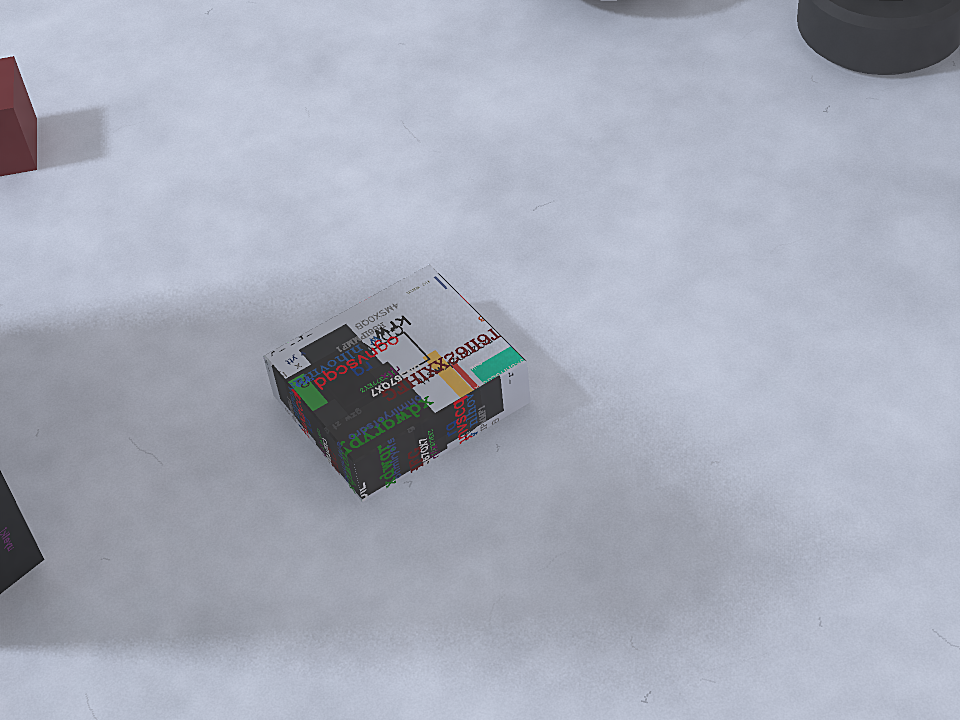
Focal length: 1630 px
* **direct distance the box at <397, 381>–the point at <621, 647>:** 5.7 inches
* **sensor-to-box at <397, 381> distance:** 26.3 inches
* **the point at <629, 487> depth from viewpoint:** 25.9 inches
* **the point at <621, 647> distance to camera:** 24.0 inches
* **viewer distance to the point at <954, 48>:** 31.9 inches
